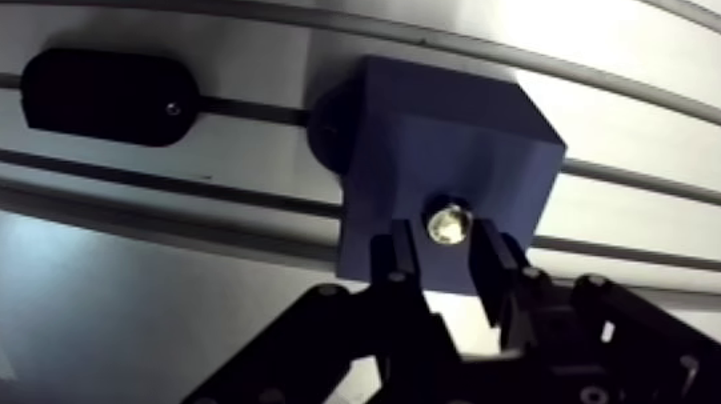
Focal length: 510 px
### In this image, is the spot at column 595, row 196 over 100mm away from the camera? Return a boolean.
True

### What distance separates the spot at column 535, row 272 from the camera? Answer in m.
0.138m.

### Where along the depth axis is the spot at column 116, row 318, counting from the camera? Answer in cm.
30.9cm.

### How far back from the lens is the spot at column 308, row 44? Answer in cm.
22.8cm.

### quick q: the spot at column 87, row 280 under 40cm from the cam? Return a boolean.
True

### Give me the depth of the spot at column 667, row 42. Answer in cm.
21.8cm.

